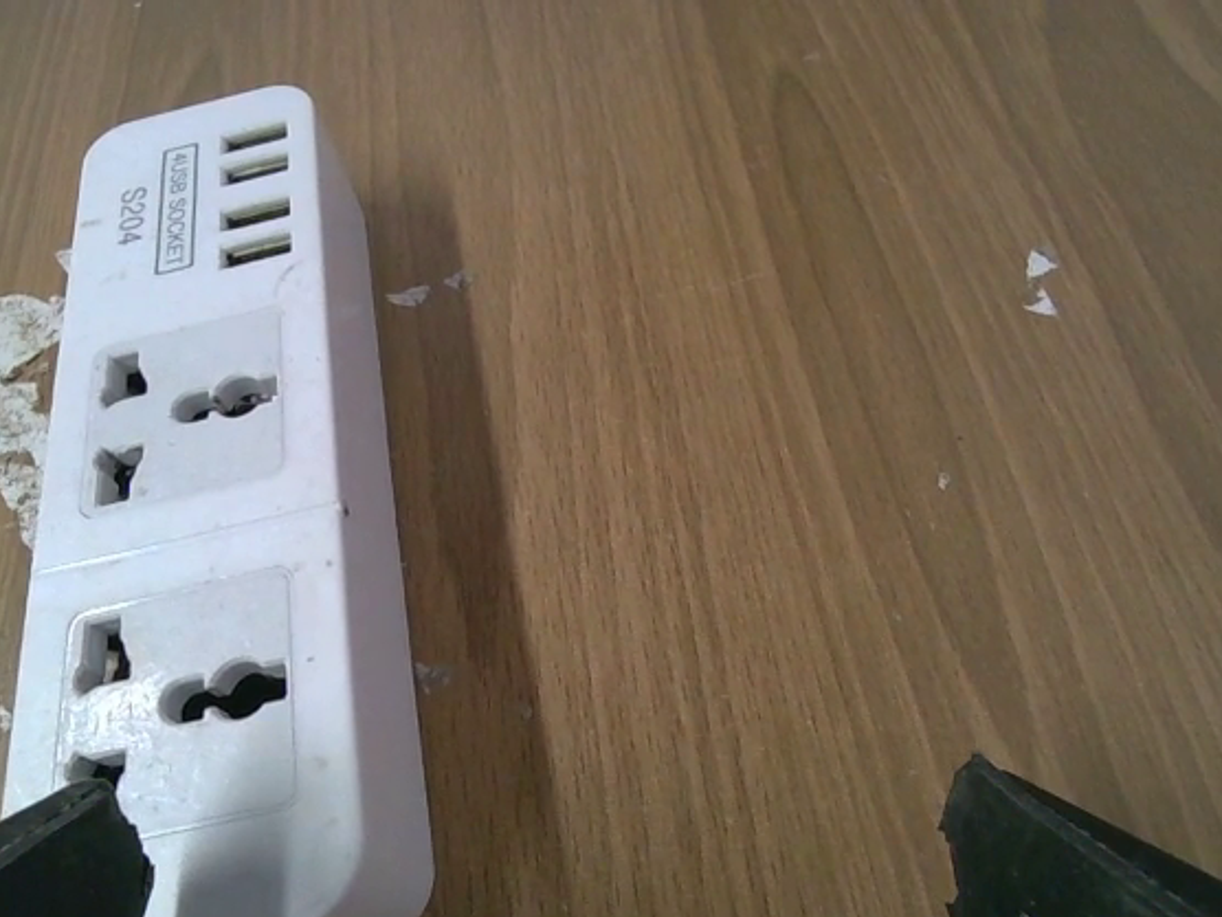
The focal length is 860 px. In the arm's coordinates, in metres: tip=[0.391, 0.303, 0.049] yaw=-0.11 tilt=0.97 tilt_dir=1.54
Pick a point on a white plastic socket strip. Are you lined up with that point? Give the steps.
White plastic socket strip: at (216, 658)
Where the gripper would land if lowered vertically: (574, 869)
Gap right in the picture ≈ -0.046 m
Gap up in the picture ≈ 0.024 m
Picture right, in the arm's axes = (cos(yaw), sin(yaw)) = (cos(-0.11), sin(-0.11)) = (0.994, -0.110)
Picture up, in the arm's axes = (-sin(yaw), cos(yaw)) = (0.110, 0.994)
Move = gap right · picture right + gap up · picture up = -0.046 · (0.994, -0.110) + 0.024 · (0.110, 0.994) = (-0.043, 0.029) m
New position = tip + move = (0.391, 0.303) + (-0.043, 0.029) = (0.348, 0.332) m
Length of the move = √((-0.043)² + 0.029²) = 0.052 m
Lined up (within 0.02 m)? 0.052 ≥ 0.02, so no
